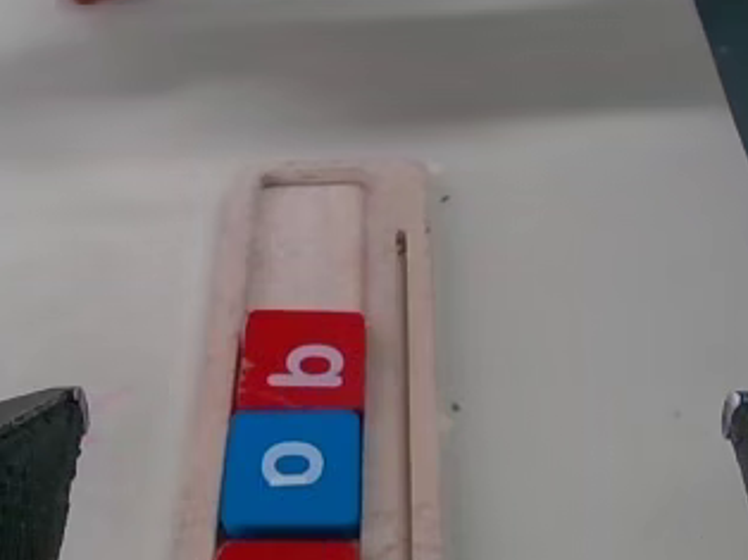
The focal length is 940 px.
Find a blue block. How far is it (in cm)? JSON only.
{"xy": [291, 480], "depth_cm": 21.0}
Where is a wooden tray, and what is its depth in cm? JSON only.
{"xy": [313, 234], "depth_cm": 26.5}
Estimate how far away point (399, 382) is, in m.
0.231
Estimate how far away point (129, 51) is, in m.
0.326
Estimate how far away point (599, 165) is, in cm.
28.2
